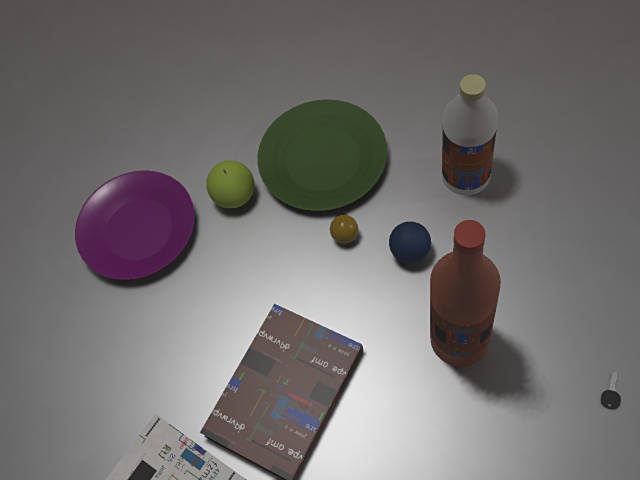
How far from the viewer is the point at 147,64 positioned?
1311 mm

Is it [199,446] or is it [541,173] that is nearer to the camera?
[199,446]

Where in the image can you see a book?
(283, 392)

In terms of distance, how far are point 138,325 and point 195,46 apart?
48.6cm

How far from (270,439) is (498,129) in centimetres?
55.1

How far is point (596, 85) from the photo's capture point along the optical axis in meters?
1.186

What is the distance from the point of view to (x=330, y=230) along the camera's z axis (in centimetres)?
110.3

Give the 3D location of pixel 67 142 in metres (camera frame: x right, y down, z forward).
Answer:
(-0.396, -0.153, 1.260)

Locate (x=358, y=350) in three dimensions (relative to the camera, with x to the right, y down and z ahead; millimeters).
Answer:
(49, 141, 1026)

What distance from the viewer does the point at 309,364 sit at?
102.4 centimetres

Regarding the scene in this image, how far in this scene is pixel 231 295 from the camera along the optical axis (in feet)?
3.632

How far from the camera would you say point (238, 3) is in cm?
134.6

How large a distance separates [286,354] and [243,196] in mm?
239

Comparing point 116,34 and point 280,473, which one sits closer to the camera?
point 280,473

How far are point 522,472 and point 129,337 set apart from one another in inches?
21.29

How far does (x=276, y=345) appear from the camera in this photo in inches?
41.00

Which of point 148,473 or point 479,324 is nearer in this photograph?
point 479,324

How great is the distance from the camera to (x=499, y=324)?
1.041 metres
